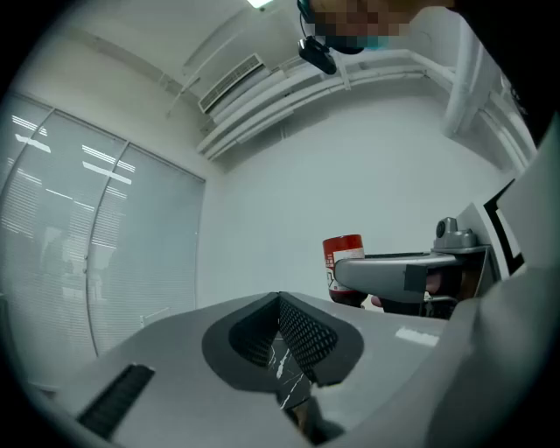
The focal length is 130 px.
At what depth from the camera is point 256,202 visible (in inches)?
54.85

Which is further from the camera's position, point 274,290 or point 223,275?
point 223,275

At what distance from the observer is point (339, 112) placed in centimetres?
112.8

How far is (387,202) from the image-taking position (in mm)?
755

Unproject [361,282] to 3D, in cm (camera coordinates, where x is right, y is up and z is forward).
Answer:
(7.1, -5.1, 9.9)

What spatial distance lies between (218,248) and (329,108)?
2126mm

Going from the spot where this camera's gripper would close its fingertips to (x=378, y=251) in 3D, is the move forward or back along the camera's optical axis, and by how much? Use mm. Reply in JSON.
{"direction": "forward", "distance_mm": 611}

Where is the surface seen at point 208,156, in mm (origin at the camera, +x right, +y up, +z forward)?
(-1039, 991, 1673)

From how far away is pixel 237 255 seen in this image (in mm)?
1324

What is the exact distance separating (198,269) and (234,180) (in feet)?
4.073

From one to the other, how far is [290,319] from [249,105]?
1.720m

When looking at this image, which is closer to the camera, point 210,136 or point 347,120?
point 347,120

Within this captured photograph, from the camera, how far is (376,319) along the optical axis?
53 mm

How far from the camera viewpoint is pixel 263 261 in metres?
1.161

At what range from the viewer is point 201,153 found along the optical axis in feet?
5.335

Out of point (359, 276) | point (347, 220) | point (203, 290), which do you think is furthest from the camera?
point (203, 290)

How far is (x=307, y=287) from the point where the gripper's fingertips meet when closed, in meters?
0.924

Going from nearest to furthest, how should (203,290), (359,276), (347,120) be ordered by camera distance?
(359,276), (347,120), (203,290)

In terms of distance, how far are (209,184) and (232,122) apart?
86.8cm

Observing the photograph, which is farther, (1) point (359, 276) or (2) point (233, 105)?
(2) point (233, 105)

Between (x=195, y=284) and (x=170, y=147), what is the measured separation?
169.5 cm

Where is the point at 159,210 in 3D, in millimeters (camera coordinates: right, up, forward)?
(-1259, 141, 1101)

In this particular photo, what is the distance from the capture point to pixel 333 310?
70mm

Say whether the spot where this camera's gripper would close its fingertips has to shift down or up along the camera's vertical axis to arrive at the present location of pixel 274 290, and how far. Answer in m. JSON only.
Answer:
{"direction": "down", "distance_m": 0.501}

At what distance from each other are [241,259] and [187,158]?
4.871 feet

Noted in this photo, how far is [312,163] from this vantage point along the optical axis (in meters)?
1.153

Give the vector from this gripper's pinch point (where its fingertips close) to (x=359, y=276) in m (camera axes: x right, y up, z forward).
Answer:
(0.062, 0.007, -0.008)
